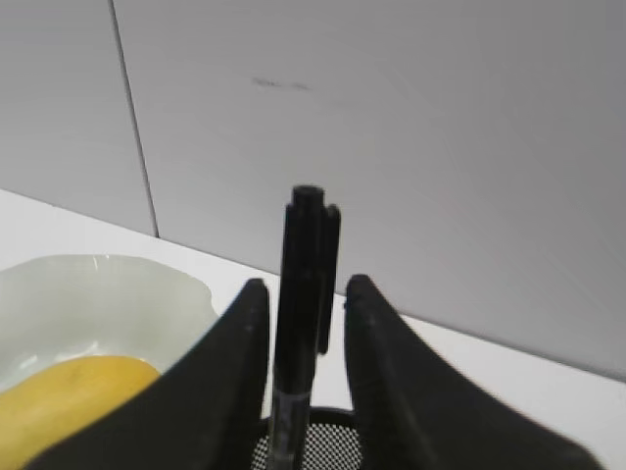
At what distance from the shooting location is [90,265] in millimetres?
319

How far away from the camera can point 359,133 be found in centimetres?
30.3

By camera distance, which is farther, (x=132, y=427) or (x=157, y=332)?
(x=157, y=332)

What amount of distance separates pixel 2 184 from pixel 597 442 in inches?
21.93

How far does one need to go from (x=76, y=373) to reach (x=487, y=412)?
0.721ft

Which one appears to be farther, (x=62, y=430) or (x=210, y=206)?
(x=210, y=206)

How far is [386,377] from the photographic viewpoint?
78 mm

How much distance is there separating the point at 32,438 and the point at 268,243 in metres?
0.211

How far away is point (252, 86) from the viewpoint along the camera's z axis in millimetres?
319

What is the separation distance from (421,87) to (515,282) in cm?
13.7

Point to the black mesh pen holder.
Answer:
(321,444)

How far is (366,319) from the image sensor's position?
96 millimetres

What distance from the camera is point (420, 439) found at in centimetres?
6.1

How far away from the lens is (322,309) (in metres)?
0.115

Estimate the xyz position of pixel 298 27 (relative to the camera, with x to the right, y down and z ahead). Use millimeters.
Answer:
(-9, -123, 284)

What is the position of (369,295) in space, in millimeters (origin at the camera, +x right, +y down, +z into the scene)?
(13, 13, 107)

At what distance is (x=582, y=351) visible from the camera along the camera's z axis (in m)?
0.313

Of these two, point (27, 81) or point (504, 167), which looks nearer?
point (504, 167)
